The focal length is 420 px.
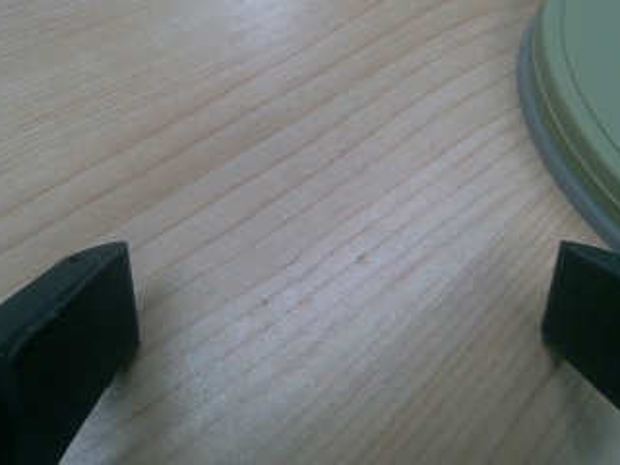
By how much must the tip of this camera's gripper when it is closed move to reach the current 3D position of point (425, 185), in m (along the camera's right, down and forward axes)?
(0.025, -0.020, 0.000)

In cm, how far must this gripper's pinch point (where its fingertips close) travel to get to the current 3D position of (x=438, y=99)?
6.0

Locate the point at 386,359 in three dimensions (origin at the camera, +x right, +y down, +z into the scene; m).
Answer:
(0.017, 0.028, 0.094)

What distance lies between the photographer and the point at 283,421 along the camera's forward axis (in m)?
0.087

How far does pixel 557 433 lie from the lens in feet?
0.288

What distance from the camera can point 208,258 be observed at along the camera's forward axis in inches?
4.04

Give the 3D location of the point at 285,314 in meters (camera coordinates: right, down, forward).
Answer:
(-0.006, 0.019, 0.097)

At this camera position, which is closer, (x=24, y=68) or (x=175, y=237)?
(x=175, y=237)

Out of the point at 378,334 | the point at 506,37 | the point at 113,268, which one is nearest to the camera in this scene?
the point at 113,268

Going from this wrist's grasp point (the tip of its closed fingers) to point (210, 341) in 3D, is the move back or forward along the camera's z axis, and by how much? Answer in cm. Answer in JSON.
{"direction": "back", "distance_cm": 2.0}

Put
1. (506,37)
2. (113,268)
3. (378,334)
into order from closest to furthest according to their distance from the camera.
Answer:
(113,268) → (378,334) → (506,37)

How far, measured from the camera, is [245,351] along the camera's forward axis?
9.3 cm

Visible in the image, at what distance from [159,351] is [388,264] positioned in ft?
0.187

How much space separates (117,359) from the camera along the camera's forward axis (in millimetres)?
75

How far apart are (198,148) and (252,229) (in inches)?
1.20

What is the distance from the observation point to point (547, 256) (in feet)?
0.347

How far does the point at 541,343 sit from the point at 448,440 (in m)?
0.031

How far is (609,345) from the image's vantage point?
73mm

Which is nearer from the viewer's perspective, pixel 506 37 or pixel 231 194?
pixel 231 194

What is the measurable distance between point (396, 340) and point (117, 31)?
5.18 inches

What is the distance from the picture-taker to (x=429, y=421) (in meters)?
0.088

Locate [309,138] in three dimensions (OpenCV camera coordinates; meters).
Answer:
(0.000, -0.027, 0.120)

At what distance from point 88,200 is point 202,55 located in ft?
0.196

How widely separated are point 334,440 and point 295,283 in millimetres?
35

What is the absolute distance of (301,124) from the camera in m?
0.122

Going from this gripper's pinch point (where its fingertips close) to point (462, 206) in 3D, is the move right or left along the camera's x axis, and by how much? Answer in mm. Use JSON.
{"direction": "right", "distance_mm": 34}

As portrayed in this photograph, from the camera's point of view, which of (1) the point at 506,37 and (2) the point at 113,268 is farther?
(1) the point at 506,37
